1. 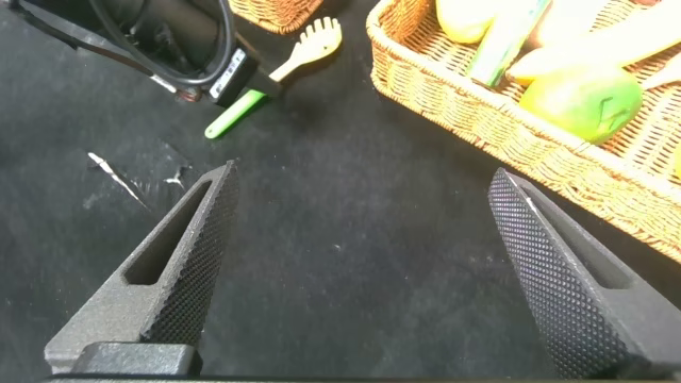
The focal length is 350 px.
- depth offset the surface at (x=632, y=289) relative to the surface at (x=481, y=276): -0.187 m
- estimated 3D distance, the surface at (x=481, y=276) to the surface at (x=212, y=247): 0.225 m
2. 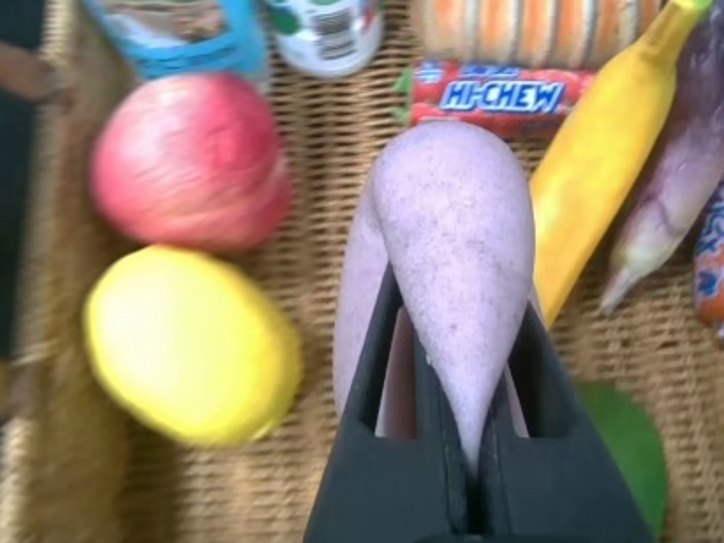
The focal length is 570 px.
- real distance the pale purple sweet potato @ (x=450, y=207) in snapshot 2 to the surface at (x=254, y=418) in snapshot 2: 0.130 m
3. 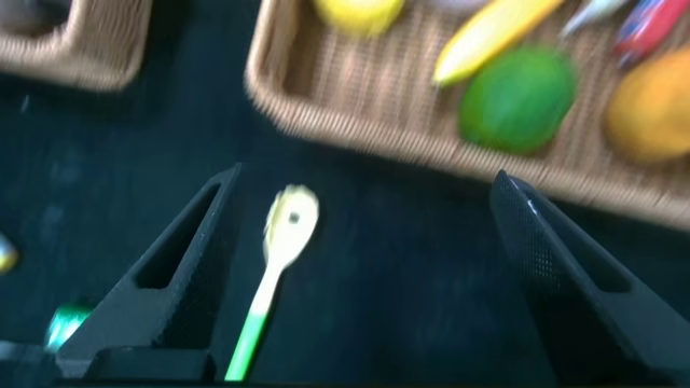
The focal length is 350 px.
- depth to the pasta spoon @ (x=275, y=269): 0.272 m
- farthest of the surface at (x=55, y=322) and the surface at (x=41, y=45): the surface at (x=55, y=322)
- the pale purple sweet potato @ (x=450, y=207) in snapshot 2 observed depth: 0.092 m
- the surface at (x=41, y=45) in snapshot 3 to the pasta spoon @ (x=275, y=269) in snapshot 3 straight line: 0.205 m
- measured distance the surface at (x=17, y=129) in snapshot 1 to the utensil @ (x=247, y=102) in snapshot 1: 0.279 m
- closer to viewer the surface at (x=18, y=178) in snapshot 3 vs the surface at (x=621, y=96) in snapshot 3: the surface at (x=621, y=96) in snapshot 3
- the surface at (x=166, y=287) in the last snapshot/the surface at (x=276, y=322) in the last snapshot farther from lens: the surface at (x=276, y=322) in the last snapshot
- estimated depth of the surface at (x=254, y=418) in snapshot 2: 0.195 m
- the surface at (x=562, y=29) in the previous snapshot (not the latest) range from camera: 0.233 m
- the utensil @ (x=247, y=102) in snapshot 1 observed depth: 0.348 m
